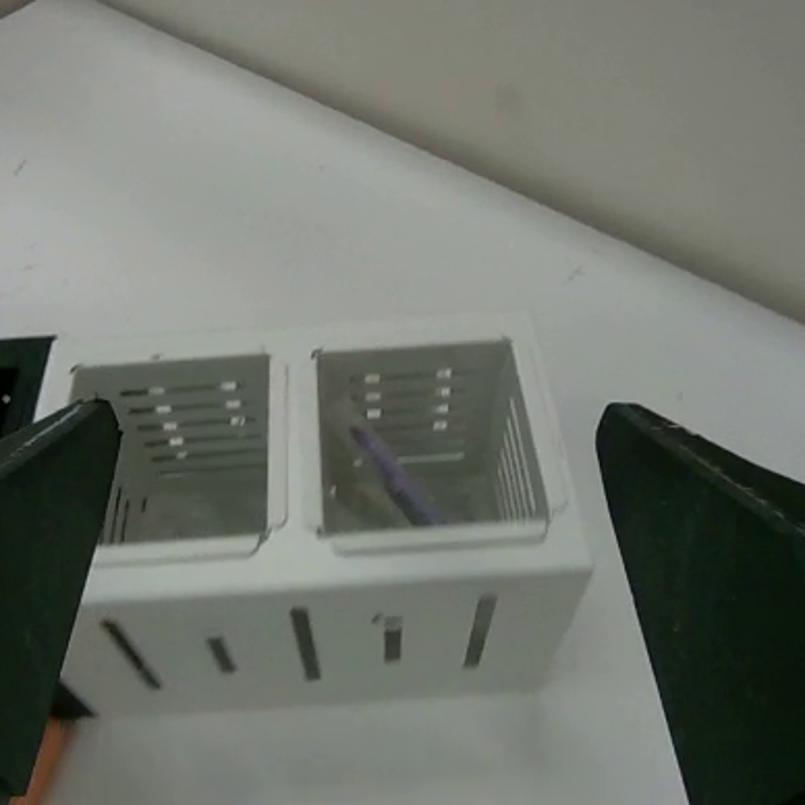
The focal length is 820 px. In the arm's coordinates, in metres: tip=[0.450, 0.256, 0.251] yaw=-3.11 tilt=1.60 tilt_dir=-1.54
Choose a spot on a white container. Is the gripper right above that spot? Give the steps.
White container: pixel (250, 584)
Going straight down, the gripper lands at: (369, 770)
Error right in the picture ≈ -0.035 m
Error up in the picture ≈ 0.022 m
Picture right, in the arm's axes = (cos(yaw), sin(yaw)) = (cos(-3.11), sin(-3.11)) = (-1.000, -0.032)
Picture up, in the arm's axes = (-sin(yaw), cos(yaw)) = (0.032, -1.000)
Move = error right × picture right + error up × picture up = -0.035 × (-1.000, -0.032) + 0.022 × (0.032, -1.000) = (0.036, -0.021) m
Goal = tip + move = (0.450, 0.256) + (0.036, -0.021) = (0.486, 0.235) m
Distance to move = √(0.036² + (-0.021)²) = 0.042 m
Lined up (within 0.02 m)? 0.042 ≥ 0.02, so no
